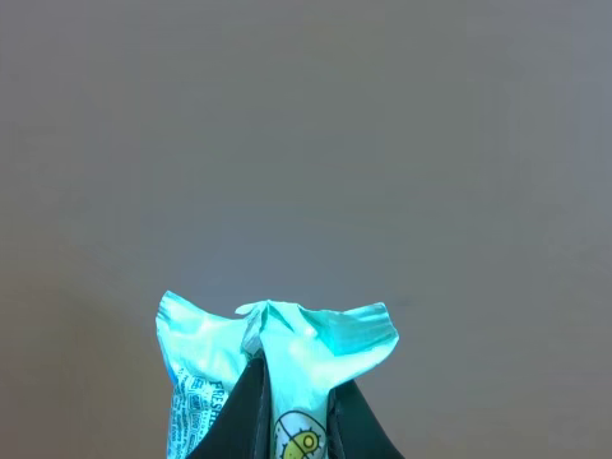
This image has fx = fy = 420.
Is it the point at (4,435) or the point at (198,338) that's closer to the camera? Tell me briefly.
Should be the point at (198,338).
How far is the point at (407,109) from the point at (4,435), in m? Round it. Answer in a sentence.
They're about 0.25 meters apart.
Determine the distance from the point at (491,70) to the point at (92,337). Use m. Round it. Tell me briefly.
About 0.22 meters apart.
What's the straight distance from the point at (98,404) over to the point at (228,176), in m? Round it. Answer in a sentence.
The distance is about 0.13 meters.
Looking at this photo, what's the depth of the point at (92,337), in m? Round it. Tell me briefly.
About 0.20 meters.
Depth reading at the point at (228,176), in m? Round it. Tell me briefly.
Close to 0.19 meters.
